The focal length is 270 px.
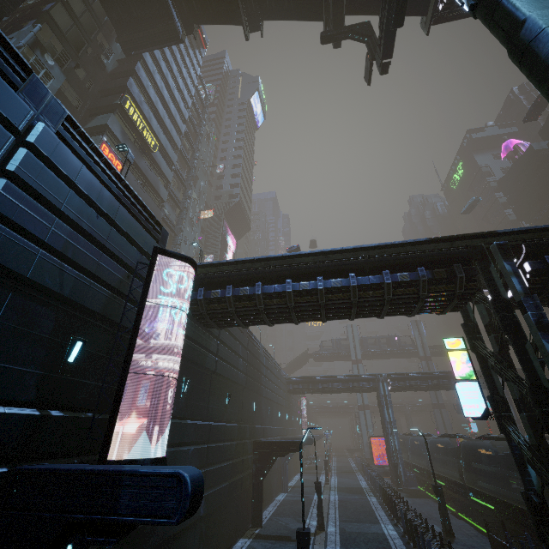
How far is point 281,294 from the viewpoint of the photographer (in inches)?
483

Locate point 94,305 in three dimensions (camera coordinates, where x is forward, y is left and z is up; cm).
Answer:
(741, 485, -85)

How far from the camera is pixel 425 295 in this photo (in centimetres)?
1113

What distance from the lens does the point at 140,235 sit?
962 centimetres

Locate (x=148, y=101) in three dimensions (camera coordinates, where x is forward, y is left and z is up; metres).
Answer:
(29.17, 13.36, 18.37)

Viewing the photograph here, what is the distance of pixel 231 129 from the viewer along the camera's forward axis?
66500mm

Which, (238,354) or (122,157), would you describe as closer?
(238,354)

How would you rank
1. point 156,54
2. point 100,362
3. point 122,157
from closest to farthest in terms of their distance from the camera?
point 100,362
point 122,157
point 156,54

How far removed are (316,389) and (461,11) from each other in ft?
127

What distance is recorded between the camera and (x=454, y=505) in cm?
2217

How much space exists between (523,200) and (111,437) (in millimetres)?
78831

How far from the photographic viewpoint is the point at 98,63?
84.7 ft

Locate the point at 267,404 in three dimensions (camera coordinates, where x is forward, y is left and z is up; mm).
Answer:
(26922, 715, -12746)

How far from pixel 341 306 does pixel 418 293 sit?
121 inches

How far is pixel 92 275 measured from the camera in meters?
7.49

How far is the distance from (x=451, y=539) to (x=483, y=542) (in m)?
1.61

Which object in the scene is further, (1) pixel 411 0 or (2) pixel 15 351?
(1) pixel 411 0

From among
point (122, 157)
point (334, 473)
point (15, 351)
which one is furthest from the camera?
point (334, 473)

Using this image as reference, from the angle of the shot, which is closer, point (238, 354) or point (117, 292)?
point (117, 292)

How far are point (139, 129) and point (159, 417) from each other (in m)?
26.2

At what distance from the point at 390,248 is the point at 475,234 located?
10.00 feet

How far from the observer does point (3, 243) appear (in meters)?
5.40

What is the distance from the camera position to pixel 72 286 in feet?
22.3
